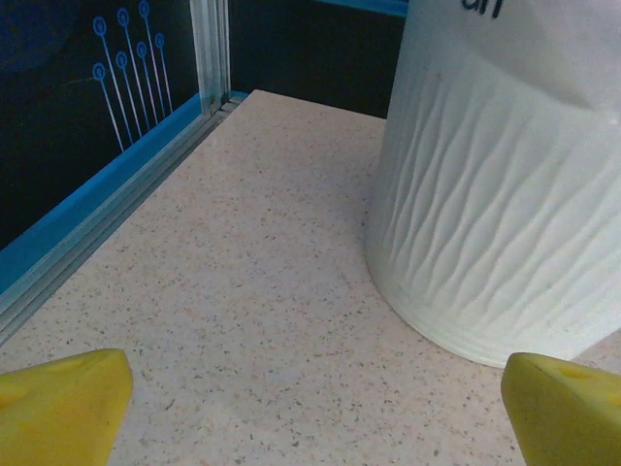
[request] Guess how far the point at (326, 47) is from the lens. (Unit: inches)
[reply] 20.9
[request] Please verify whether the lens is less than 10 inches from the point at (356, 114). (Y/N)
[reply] N
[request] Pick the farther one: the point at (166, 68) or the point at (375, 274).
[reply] point at (166, 68)
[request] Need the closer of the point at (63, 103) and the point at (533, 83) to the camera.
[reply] point at (533, 83)
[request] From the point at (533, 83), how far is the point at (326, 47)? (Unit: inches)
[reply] 16.9
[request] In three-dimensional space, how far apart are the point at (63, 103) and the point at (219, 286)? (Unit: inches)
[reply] 9.2
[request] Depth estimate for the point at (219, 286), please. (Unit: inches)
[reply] 12.6
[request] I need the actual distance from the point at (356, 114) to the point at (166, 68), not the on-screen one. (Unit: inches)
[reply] 10.8
